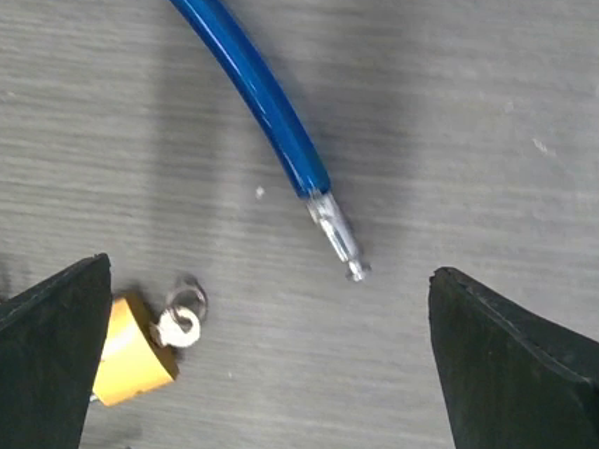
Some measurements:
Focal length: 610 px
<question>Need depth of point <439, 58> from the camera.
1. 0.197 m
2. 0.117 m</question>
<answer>1.</answer>
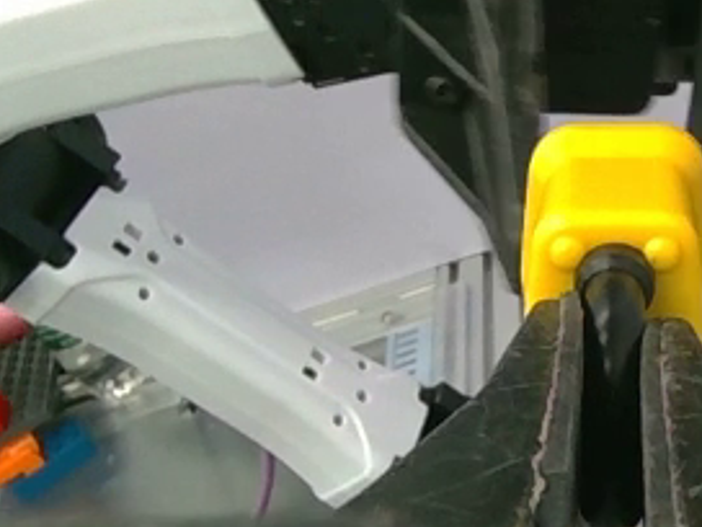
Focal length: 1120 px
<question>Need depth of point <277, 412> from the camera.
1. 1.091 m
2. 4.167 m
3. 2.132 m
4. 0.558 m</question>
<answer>4.</answer>
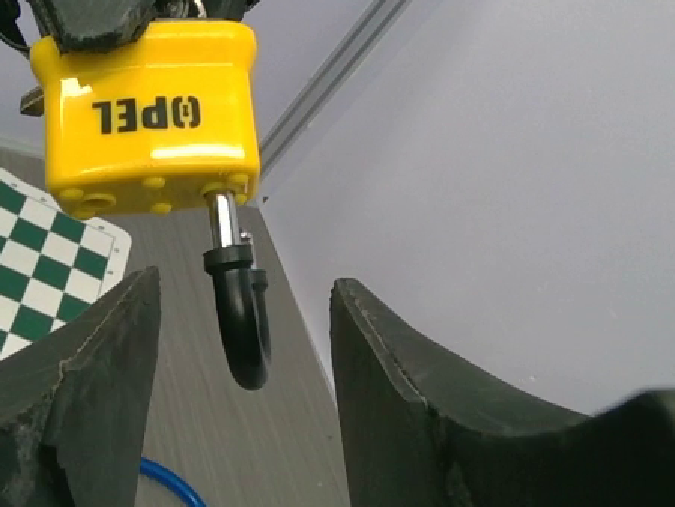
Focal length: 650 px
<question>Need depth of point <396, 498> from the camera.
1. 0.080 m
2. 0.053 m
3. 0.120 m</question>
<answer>1.</answer>
